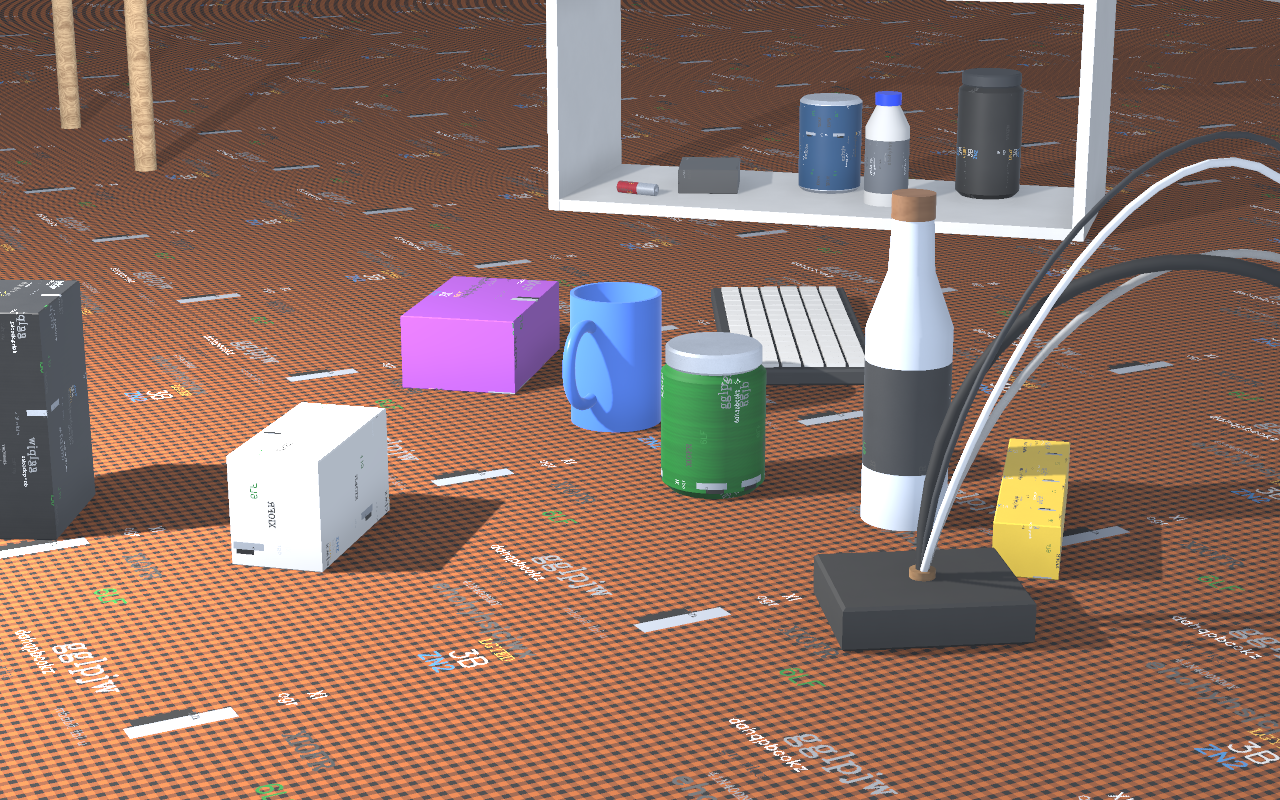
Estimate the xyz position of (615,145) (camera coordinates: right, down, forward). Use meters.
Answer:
(-0.031, -0.321, 2.783)

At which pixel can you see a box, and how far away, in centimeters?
(1032, 507), 145.8 centimeters

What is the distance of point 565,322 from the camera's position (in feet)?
6.831

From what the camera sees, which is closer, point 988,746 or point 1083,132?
point 988,746

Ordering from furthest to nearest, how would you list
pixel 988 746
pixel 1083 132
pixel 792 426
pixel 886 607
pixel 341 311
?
pixel 1083 132 > pixel 341 311 > pixel 792 426 > pixel 886 607 > pixel 988 746

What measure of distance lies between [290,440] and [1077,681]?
0.541 m

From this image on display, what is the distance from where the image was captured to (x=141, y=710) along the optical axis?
124.0 centimetres

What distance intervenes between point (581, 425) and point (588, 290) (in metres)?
0.110

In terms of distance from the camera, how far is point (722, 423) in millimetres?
1567

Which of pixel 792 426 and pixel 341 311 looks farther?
pixel 341 311

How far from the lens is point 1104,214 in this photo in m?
2.564

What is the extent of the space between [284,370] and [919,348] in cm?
66.2

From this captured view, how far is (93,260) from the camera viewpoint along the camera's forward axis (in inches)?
92.11

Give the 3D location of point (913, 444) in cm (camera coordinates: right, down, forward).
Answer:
(18.7, 3.0, 150.5)

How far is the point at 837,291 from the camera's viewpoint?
7.022 ft

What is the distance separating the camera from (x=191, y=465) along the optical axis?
1666mm

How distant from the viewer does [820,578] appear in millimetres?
1381

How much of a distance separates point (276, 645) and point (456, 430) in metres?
0.445
